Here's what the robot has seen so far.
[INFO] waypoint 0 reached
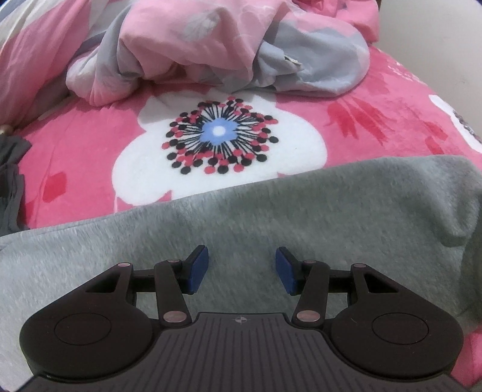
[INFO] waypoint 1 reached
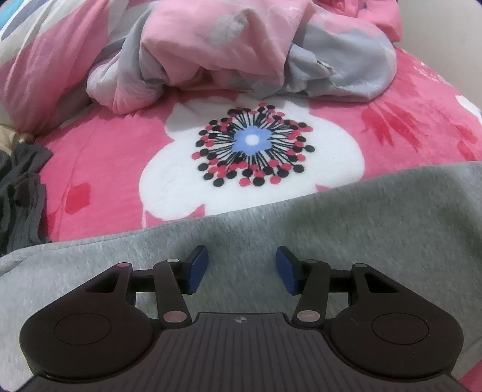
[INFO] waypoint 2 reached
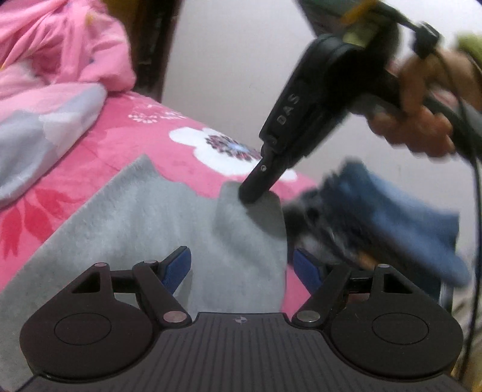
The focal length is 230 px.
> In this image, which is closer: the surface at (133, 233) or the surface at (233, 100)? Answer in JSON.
{"estimate": "surface at (133, 233)"}
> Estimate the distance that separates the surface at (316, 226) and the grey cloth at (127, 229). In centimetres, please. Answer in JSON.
{"estimate_cm": 18.5}
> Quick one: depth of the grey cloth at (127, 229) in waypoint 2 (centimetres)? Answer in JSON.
{"estimate_cm": 20.2}
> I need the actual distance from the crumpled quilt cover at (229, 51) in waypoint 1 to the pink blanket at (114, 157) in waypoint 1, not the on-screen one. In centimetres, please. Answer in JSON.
{"estimate_cm": 18.5}
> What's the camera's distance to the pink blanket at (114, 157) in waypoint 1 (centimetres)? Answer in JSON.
{"estimate_cm": 25.3}
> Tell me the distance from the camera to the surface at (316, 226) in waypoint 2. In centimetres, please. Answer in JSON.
{"estimate_cm": 20.7}
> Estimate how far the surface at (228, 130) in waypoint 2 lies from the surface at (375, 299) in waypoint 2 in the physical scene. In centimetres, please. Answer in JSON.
{"estimate_cm": 131.2}
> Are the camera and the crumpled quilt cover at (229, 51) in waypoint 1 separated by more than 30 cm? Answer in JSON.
{"estimate": false}
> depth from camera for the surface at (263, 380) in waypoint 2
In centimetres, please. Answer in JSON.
{"estimate_cm": 4.0}
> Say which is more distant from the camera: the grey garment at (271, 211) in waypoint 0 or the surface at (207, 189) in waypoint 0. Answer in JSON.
{"estimate": "surface at (207, 189) in waypoint 0"}
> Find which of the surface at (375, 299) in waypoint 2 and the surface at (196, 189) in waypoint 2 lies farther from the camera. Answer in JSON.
{"estimate": "surface at (196, 189) in waypoint 2"}
